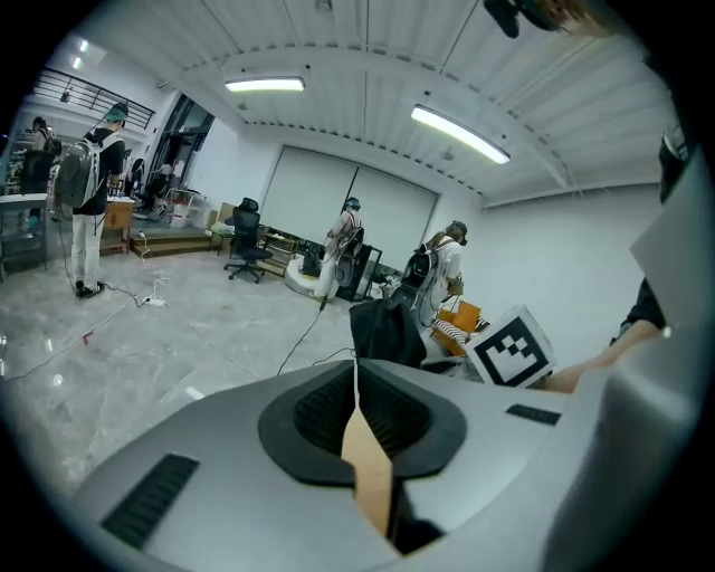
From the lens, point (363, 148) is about 8.9 feet away.
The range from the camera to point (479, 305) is 8.4 feet.
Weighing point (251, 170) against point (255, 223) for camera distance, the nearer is point (255, 223).
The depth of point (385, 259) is 11.2 feet.
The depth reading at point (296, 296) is 7.8 feet.
